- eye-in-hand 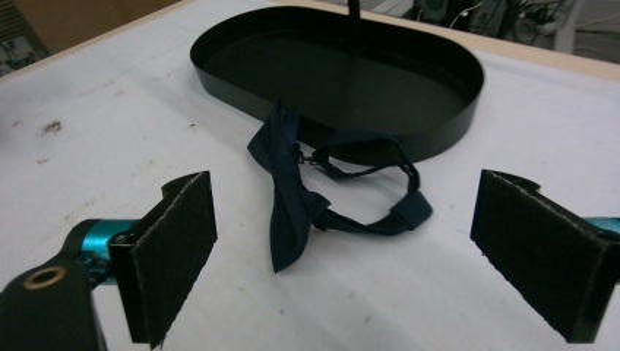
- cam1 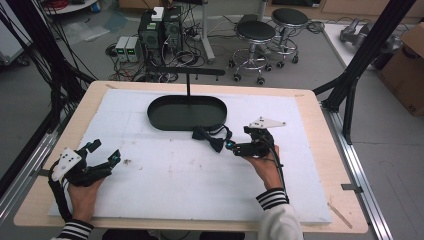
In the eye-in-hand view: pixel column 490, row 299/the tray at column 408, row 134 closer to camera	pixel column 490, row 299
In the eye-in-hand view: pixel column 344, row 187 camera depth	220 mm
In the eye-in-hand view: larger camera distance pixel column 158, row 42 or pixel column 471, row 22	pixel column 471, row 22
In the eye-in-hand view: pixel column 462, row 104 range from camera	261 mm
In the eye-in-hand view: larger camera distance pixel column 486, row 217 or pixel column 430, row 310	pixel column 430, row 310
